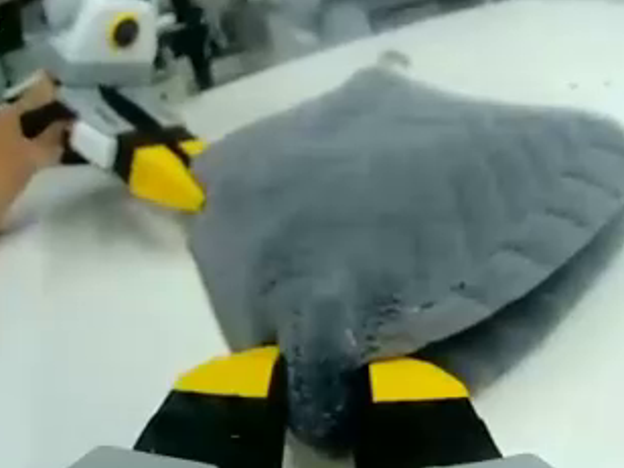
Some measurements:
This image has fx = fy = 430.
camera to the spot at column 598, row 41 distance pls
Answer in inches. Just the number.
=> 17.2
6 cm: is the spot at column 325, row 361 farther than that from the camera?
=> Yes
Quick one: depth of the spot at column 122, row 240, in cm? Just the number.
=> 28.6
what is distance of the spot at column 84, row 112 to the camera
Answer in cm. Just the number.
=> 24.6
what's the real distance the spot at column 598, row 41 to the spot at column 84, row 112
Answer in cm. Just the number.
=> 59.4
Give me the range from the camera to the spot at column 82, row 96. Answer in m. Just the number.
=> 0.259
